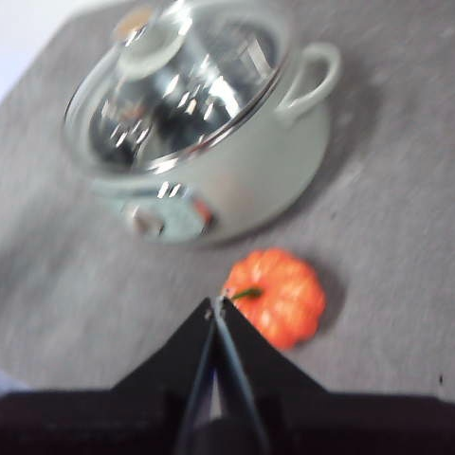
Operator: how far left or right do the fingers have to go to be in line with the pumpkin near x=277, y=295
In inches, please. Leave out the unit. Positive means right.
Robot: 1.9
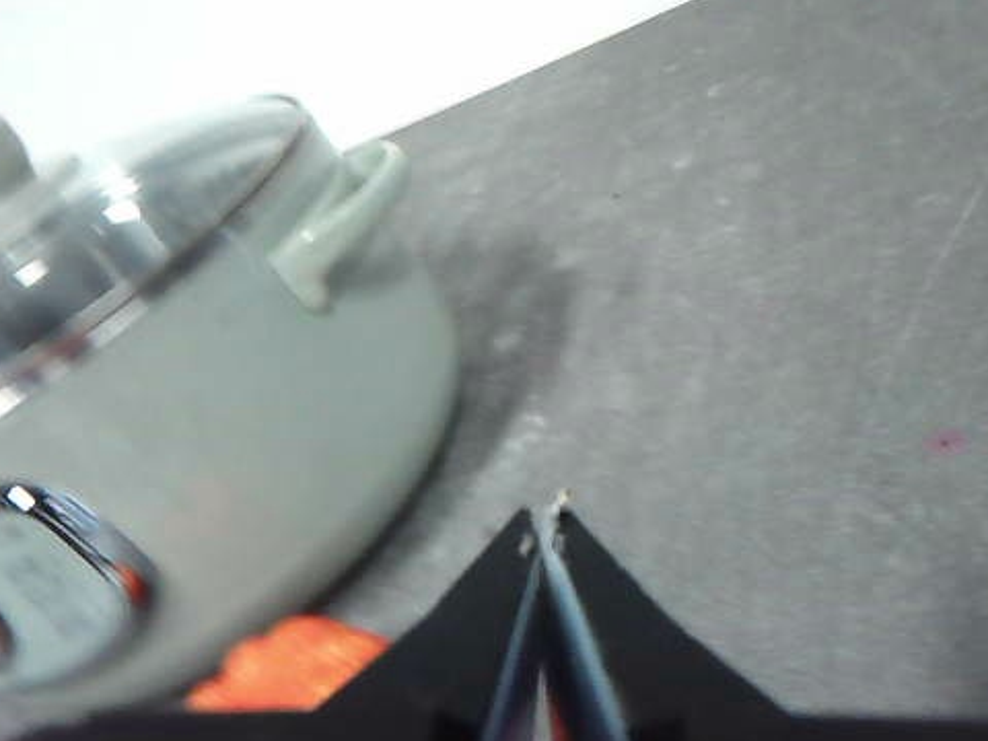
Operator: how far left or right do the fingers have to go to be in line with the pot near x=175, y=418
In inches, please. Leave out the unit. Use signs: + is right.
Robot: -4.5
